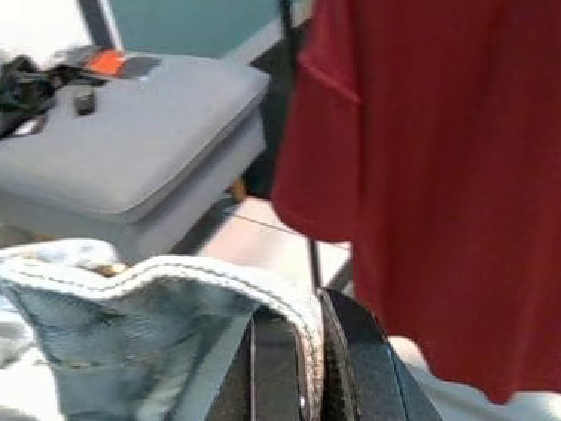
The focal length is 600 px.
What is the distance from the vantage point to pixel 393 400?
7.7cm

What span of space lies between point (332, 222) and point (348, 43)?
185 millimetres

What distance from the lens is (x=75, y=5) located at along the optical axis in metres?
1.340

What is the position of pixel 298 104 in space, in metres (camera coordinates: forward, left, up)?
(0.572, -0.016, 0.099)

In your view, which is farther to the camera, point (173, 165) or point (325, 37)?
point (173, 165)

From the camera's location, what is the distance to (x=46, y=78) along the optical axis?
3.883 feet

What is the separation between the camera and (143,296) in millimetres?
104

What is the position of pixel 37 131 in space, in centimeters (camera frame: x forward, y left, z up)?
(110.3, 45.0, 14.6)

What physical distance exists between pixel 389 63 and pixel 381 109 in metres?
0.046

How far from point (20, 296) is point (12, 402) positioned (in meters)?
0.038

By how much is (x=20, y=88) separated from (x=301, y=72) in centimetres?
78.5

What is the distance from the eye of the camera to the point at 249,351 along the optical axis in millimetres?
82

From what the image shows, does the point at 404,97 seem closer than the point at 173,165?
Yes

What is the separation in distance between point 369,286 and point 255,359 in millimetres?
645

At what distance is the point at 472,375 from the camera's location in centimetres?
74.2

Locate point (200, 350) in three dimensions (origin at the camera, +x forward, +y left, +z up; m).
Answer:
(0.111, 0.015, -0.026)

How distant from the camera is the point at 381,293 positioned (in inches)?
28.74

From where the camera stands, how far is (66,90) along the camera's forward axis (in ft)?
3.923

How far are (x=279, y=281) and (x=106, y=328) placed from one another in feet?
0.131

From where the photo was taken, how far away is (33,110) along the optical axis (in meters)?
1.130
